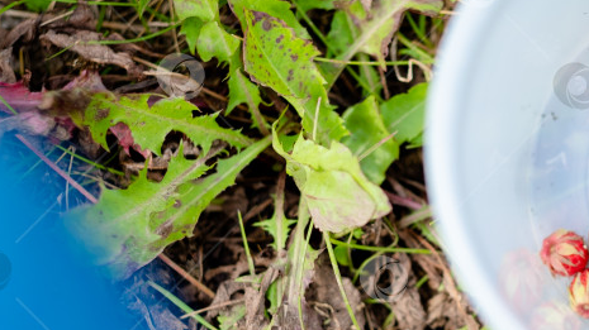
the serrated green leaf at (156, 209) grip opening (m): 0.022
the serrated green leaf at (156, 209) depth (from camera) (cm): 36.7
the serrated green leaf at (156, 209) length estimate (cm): 6.2
